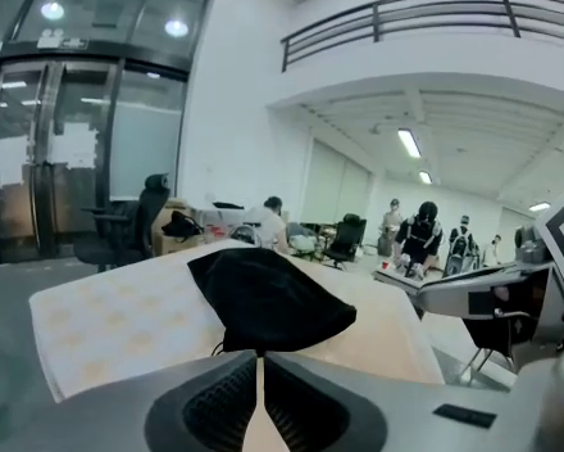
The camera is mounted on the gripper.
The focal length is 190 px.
what depth is the spot at pixel x=187, y=105 at
(in meters)
=> 2.22
Locate any bag and estimate the distance from the camera (meters). (Use "can't see it" if it's out of view.)
=> x=268, y=298, 0.30 m
